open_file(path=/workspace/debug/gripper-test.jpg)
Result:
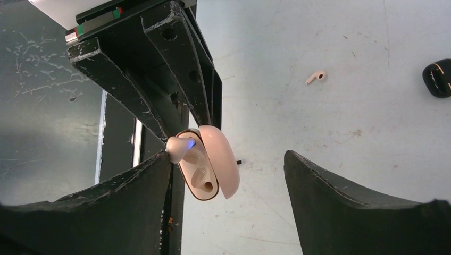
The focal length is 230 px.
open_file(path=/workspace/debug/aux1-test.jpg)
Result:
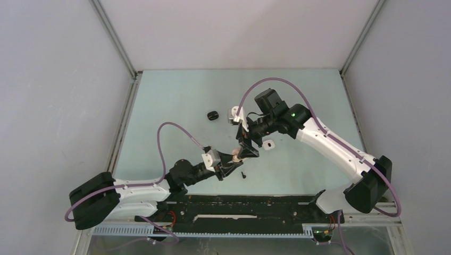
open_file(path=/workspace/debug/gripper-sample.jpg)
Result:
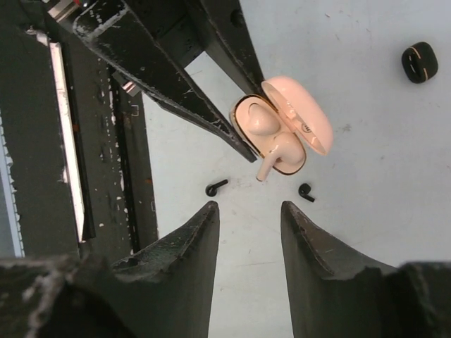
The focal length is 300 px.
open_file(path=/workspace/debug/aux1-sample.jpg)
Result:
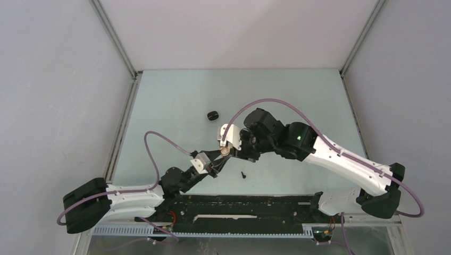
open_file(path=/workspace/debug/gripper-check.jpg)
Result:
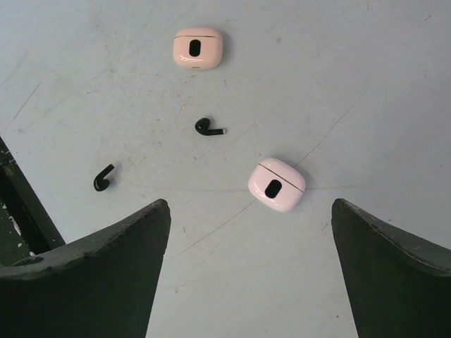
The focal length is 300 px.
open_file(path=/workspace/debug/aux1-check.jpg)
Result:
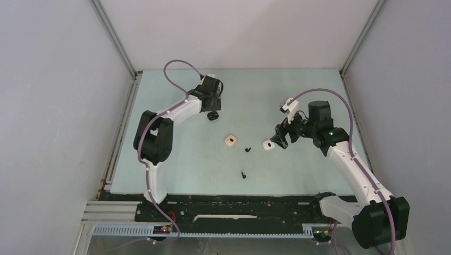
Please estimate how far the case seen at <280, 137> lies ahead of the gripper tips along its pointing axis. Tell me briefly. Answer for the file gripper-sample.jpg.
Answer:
Looks like 1.5 inches.
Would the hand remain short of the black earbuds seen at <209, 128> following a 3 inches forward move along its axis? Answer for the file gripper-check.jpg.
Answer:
Yes
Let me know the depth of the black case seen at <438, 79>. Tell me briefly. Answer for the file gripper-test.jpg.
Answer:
About 12.5 inches.
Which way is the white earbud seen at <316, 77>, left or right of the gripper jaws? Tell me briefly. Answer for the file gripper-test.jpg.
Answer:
Looks like right.
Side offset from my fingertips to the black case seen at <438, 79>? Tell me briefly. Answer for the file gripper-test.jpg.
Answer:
11.7 inches to the right, more or less.
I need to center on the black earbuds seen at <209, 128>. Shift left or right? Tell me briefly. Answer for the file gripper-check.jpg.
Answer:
Looks like left.
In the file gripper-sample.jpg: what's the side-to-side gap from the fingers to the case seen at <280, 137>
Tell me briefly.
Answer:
Roughly 0.7 inches to the right.
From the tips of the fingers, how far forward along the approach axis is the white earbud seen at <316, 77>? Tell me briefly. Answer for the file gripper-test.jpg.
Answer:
Looks like 8.2 inches.
